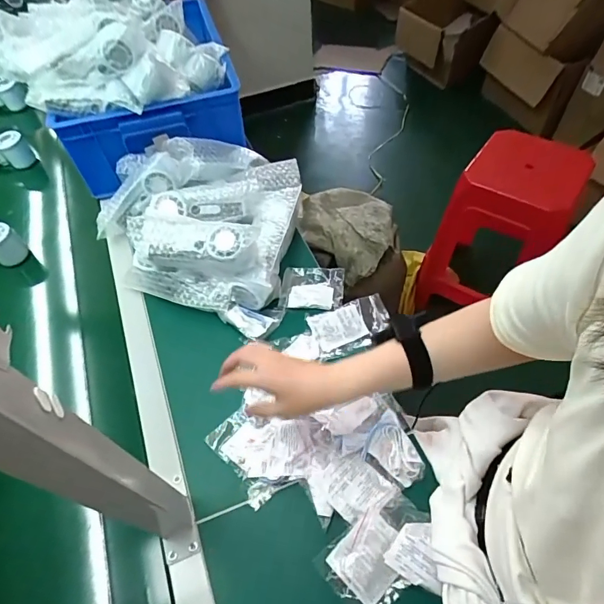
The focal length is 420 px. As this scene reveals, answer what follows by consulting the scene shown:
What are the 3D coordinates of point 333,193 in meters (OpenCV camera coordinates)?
(0.101, -0.337, 1.369)

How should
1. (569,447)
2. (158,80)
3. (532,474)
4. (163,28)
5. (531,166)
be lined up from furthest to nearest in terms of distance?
(531,166), (163,28), (158,80), (532,474), (569,447)

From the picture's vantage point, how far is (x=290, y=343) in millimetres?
634

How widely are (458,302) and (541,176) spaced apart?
45.9 cm

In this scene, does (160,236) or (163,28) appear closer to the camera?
(160,236)

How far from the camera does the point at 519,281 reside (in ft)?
0.964

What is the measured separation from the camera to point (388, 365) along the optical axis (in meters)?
0.429

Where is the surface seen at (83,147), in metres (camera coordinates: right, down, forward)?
(-0.398, -0.279, 0.798)

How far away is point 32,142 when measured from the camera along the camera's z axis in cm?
119.5

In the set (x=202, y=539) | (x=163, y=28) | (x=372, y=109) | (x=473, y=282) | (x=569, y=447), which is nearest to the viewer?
(x=569, y=447)

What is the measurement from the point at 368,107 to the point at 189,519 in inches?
89.03

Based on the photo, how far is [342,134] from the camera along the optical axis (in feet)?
7.100

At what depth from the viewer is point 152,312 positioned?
694mm

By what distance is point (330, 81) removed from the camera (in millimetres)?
2570

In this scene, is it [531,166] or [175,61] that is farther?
[531,166]

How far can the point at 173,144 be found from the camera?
77.5cm

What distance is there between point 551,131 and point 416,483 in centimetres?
212.8

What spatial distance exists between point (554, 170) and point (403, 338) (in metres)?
0.953

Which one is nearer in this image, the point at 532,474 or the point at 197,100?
the point at 532,474

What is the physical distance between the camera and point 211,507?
1.688 ft

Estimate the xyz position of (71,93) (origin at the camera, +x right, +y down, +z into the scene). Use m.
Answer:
(-0.401, -0.360, 0.770)

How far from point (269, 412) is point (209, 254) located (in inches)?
11.18

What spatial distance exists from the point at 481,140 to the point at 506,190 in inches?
54.96
